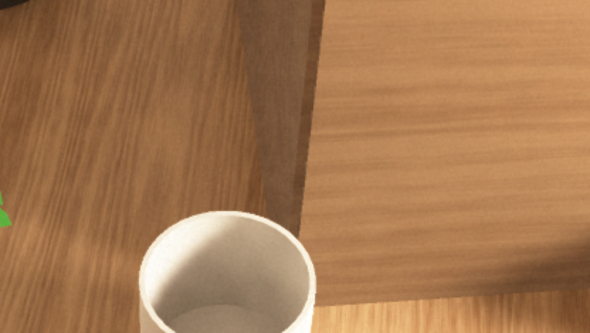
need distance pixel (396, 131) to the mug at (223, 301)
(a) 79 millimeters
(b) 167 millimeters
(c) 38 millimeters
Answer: b
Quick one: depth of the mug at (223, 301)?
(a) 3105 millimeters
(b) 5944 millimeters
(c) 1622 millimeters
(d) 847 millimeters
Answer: d
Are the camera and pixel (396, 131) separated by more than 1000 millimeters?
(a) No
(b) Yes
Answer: a
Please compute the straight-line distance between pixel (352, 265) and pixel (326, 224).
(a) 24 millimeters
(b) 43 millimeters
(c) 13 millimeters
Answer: b
